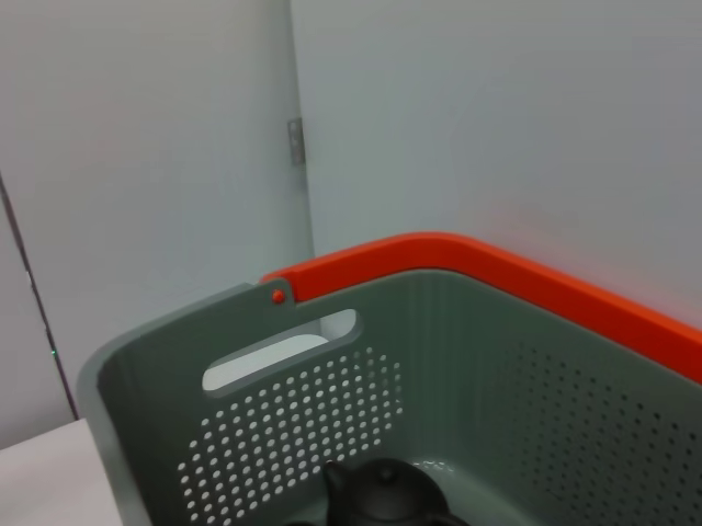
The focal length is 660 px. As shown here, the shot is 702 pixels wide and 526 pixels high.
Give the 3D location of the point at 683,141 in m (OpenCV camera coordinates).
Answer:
(0.158, -0.060, 0.325)

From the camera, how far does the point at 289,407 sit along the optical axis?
1.456ft

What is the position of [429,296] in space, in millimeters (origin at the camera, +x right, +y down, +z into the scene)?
(50, 21, 458)

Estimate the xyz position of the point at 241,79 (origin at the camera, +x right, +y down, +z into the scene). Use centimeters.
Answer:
(-10.0, -16.2, 57.9)

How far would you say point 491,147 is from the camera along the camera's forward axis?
42.8 cm

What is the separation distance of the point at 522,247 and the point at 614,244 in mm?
67

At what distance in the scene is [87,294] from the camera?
1.913 feet

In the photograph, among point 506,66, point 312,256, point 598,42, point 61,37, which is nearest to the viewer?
point 598,42

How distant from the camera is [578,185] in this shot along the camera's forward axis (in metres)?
0.382

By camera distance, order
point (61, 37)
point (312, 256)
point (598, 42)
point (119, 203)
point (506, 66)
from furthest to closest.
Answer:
1. point (312, 256)
2. point (119, 203)
3. point (61, 37)
4. point (506, 66)
5. point (598, 42)

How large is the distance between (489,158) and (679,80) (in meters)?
0.133

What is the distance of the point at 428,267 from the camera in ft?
1.485

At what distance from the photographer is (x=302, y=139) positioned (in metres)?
0.627

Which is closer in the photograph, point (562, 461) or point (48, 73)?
point (562, 461)

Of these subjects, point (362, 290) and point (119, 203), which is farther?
point (119, 203)

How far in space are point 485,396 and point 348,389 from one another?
0.097 metres

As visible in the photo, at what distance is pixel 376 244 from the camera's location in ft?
1.446

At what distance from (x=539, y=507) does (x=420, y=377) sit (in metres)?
0.118

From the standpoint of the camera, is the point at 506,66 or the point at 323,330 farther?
the point at 323,330

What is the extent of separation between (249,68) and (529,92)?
0.920 ft

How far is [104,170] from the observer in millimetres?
548

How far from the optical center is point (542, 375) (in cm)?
41.8

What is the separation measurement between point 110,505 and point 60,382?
0.145 meters
